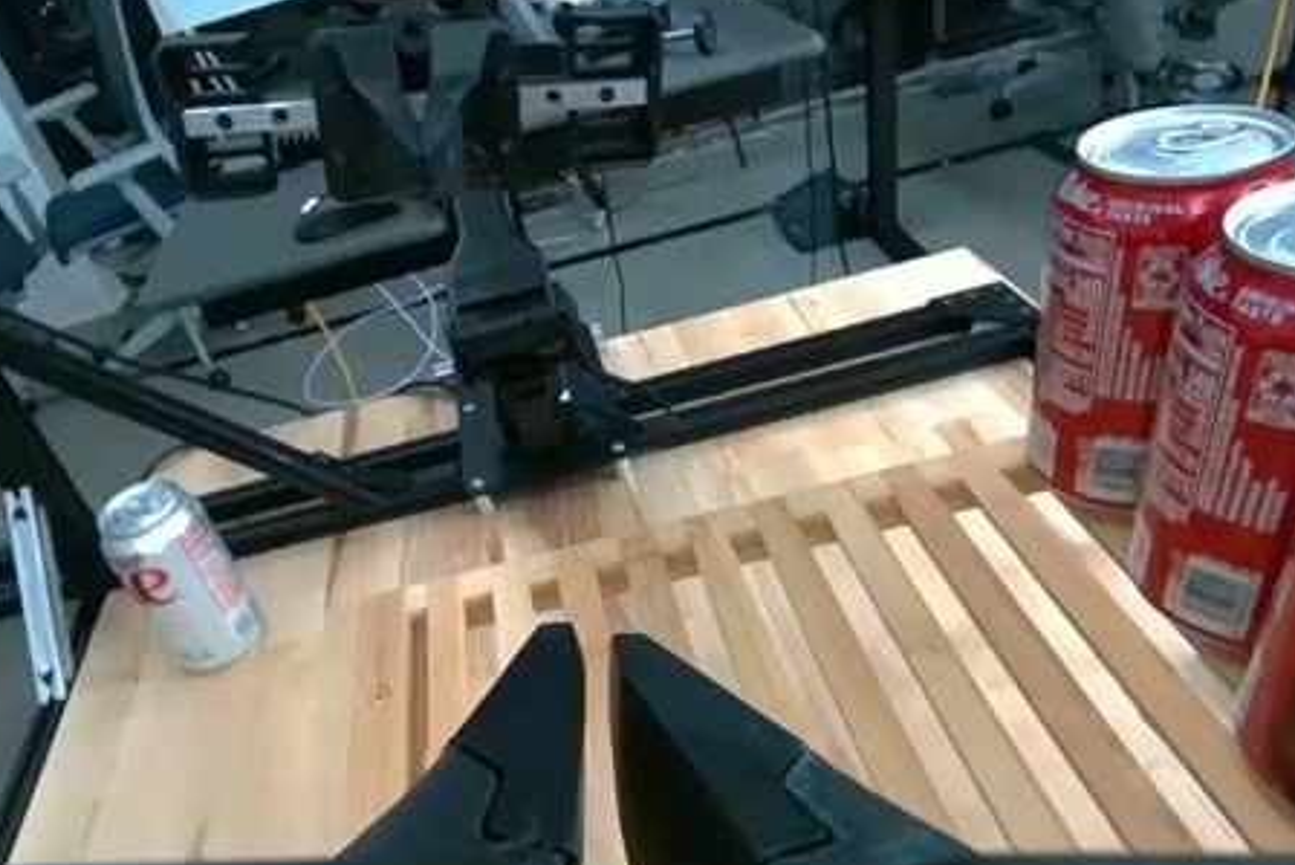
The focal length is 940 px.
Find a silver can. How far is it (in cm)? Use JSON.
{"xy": [166, 548], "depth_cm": 57.1}
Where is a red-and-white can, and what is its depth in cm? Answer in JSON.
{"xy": [1175, 160], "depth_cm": 26.5}
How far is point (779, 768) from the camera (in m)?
0.071
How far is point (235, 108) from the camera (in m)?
0.347
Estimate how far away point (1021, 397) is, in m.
0.657
